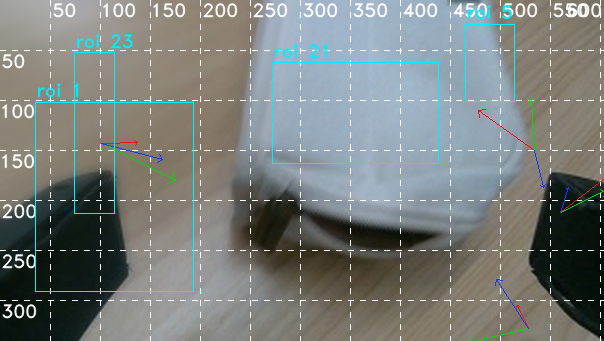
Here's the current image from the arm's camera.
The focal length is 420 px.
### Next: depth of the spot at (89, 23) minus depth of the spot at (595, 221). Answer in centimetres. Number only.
13.9

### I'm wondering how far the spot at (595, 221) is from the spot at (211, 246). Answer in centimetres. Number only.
12.3

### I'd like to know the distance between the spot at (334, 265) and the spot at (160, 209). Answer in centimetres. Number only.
7.2

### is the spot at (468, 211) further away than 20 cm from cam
no

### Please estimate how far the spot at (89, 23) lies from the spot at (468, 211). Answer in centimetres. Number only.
20.1

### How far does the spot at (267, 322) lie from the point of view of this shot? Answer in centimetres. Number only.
14.6

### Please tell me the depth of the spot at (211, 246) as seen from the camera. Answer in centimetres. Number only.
15.8

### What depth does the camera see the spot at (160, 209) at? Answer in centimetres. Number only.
16.4

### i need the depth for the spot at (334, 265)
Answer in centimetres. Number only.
16.0

